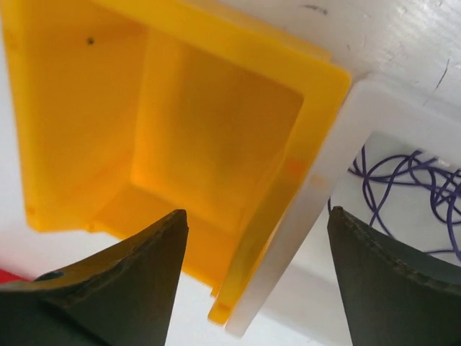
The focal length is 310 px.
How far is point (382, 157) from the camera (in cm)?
17.5
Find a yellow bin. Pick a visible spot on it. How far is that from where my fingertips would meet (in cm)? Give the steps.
Where the fingertips would meet: pixel (257, 213), depth ≈ 14.9 cm
Yellow bin: pixel (178, 101), depth ≈ 19.3 cm
Ahead = object depth - fingertip depth = 19.3 - 14.9 = 4.4 cm
Right of the fingertips ≈ -5.0 cm
Down from the fingertips ≈ -6.4 cm
Distance = √(ahead² + right² + down²) = √(4.4² + (-5.0)² + (-6.4)²) = 9.2 cm
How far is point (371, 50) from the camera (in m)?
0.15
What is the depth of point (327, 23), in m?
0.15
